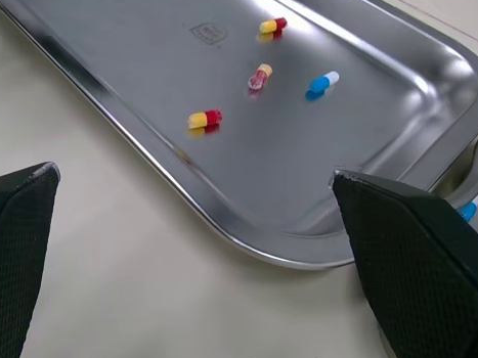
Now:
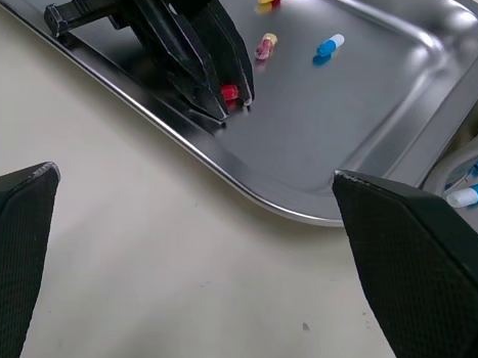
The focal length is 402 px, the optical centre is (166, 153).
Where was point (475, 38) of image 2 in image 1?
[470, 88]
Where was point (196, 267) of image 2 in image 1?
[156, 292]
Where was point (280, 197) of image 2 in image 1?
[246, 233]
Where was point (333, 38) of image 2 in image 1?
[327, 75]
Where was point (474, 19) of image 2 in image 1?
[470, 70]
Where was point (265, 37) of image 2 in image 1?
[260, 67]
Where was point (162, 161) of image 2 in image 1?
[140, 182]
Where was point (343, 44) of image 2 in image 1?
[337, 82]
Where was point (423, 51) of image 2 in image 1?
[417, 96]
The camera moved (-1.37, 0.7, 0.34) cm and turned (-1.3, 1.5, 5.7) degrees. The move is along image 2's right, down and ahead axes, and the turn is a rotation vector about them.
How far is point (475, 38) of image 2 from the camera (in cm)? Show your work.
Match in image 1: (470, 88)
Lens distortion: too large to triangulate
Depth ≈ 22.9 cm
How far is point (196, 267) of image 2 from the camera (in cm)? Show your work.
Match in image 1: (156, 292)
Lens distortion: small
Without the rotation = (156, 292) rotated by (1.3, -1.5, -5.7) degrees = (159, 283)
Parallax in x = 159 − 196 = -37 px
Pixels from centre = 159 − 166 = -7 px
Depth = (focal length × move right − pixels from centre × move ahead) ÷ parallax = (402 × (-1.37) − (-7) × 0.34) ÷ (-37) = (-550.74 − (-2.38)) ÷ (-37) = -548.36 ÷ (-37) = 14.8 cm
